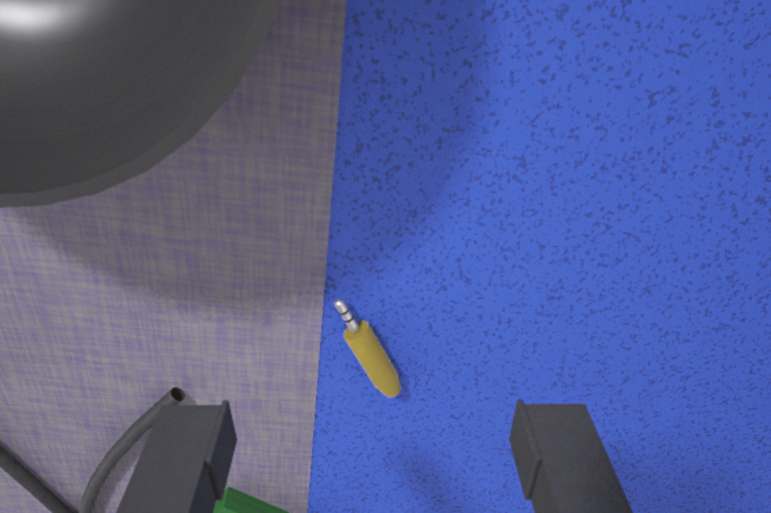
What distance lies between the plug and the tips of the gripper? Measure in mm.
71 mm
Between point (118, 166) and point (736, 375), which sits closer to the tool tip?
point (118, 166)
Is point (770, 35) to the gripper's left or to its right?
right
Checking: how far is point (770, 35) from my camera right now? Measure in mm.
139 mm
